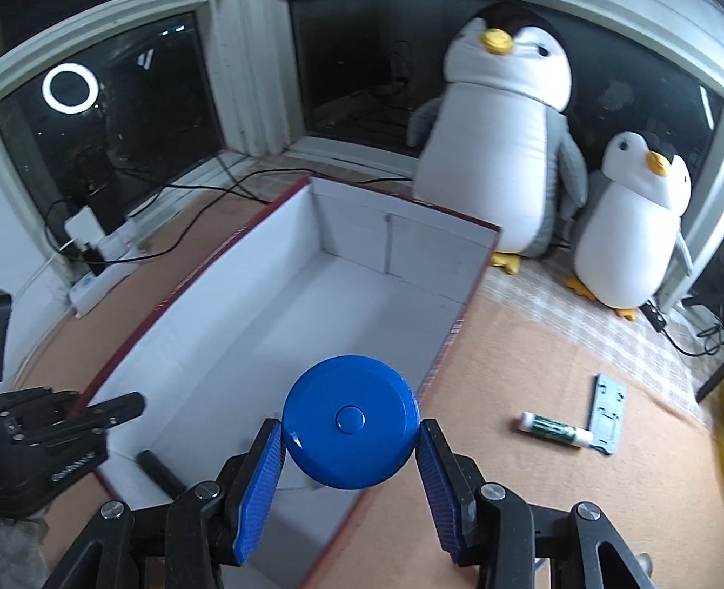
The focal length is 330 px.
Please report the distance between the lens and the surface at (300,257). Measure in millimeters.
354
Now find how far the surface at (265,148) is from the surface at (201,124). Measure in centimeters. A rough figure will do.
14
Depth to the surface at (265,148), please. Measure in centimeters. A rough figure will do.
59
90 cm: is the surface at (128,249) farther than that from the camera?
nope
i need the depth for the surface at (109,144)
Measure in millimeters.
373
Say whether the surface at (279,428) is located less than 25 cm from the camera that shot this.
yep
